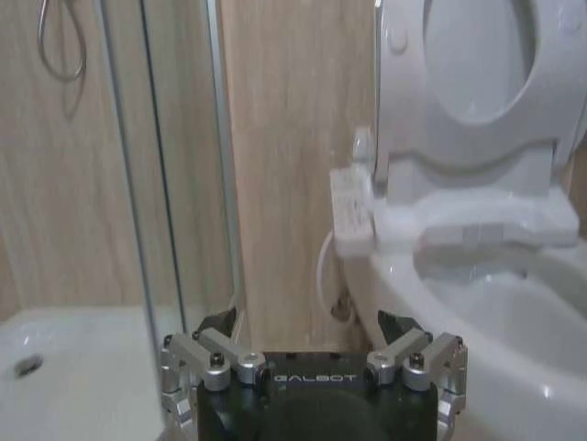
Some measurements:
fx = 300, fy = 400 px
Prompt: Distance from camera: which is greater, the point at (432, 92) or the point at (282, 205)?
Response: point at (282, 205)

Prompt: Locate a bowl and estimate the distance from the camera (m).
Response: (495, 304), 0.612 m

